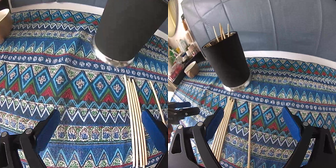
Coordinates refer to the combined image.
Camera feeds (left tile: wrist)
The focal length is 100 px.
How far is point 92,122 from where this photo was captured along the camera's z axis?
0.157 metres

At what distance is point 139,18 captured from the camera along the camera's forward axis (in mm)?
100

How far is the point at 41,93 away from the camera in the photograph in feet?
0.539

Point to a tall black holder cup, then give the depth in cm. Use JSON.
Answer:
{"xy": [128, 24], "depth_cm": 11.7}

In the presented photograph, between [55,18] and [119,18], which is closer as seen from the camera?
[119,18]

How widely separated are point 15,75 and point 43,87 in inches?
2.74

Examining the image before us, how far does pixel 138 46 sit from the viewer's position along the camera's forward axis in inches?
6.12

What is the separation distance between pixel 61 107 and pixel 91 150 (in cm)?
8.6

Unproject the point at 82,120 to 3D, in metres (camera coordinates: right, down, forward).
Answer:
(-0.003, 0.059, 0.157)

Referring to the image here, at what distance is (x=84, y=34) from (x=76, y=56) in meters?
0.070

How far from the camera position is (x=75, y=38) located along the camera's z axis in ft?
0.694

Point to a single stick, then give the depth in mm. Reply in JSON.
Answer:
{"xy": [157, 101], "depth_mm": 183}

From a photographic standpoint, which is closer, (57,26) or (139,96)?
(139,96)

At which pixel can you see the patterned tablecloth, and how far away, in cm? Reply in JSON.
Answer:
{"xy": [51, 76], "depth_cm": 17.7}

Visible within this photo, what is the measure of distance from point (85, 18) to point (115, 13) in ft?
0.581

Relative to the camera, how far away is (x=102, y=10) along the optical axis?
0.955 ft

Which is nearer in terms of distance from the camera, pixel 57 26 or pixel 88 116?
pixel 88 116

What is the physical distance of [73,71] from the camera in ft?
0.614

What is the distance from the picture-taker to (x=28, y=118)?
145mm

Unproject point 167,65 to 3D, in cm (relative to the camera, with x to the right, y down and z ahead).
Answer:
(26.0, -5.9, 23.5)
